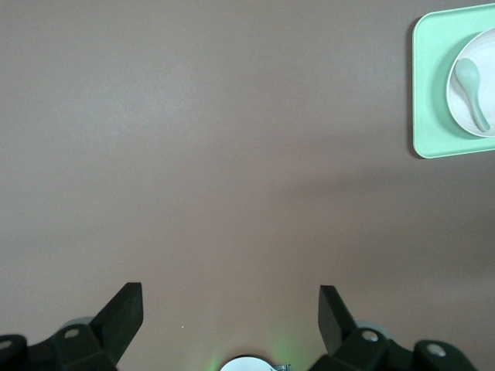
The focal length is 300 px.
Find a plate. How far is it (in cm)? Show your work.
Location: (462, 112)
Edges: (470, 40), (470, 133)
Span in pixels = 133 - 40 = 93 px
True span ≈ 16.7 cm
Distance = focal length * true span / span in pixels = 300 * 16.7 / 93 = 53.9 cm
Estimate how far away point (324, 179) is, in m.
0.610
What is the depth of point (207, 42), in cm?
54.9
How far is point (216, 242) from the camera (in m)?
0.637
